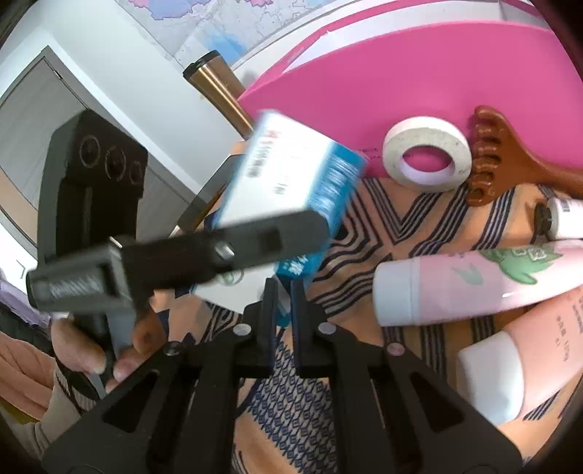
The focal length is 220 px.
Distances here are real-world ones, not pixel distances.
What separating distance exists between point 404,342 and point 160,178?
139.1cm

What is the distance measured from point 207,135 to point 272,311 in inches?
33.59

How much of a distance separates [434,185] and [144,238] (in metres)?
1.413

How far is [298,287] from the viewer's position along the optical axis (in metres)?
0.107

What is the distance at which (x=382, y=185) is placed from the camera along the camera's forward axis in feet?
0.522

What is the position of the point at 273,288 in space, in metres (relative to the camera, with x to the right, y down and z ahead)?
(-0.005, 0.029, 0.106)

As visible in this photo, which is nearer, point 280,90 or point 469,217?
point 469,217

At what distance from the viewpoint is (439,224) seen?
0.376 feet

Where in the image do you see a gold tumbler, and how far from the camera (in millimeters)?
(219, 95), 355 millimeters

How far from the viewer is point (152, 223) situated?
3.920 ft

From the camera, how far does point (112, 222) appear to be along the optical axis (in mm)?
107

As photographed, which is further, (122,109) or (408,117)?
(122,109)

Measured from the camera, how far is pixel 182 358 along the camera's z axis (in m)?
0.061

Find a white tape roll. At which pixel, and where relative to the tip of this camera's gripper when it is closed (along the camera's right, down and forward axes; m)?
(426, 159), offset (0.096, -0.084, -0.005)

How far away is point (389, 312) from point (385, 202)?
0.297 ft

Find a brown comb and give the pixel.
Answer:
[510,160]

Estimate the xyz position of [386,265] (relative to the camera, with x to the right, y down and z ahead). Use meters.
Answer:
(0.047, 0.017, 0.094)

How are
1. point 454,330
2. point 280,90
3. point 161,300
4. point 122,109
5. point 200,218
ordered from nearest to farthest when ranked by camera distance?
point 454,330
point 280,90
point 161,300
point 200,218
point 122,109

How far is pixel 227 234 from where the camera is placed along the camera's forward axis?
7.7 cm

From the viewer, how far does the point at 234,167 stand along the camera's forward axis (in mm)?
353
